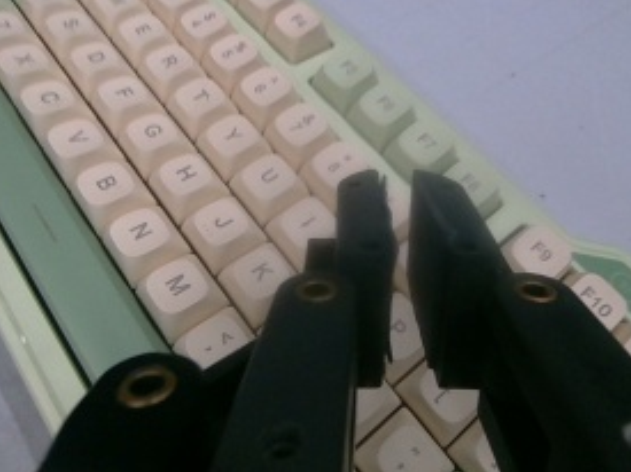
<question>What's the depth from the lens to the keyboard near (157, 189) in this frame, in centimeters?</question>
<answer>Approx. 14 cm</answer>
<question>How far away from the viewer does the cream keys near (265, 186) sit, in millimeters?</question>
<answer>Approx. 145 mm</answer>
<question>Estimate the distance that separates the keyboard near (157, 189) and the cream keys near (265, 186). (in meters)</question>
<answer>Approx. 0.03 m</answer>
